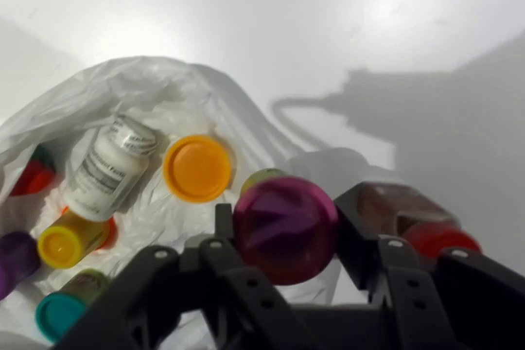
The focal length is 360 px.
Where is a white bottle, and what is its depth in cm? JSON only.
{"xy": [114, 164], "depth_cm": 27.8}
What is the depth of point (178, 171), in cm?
26.9
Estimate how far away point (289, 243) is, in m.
0.165
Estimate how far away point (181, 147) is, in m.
0.263
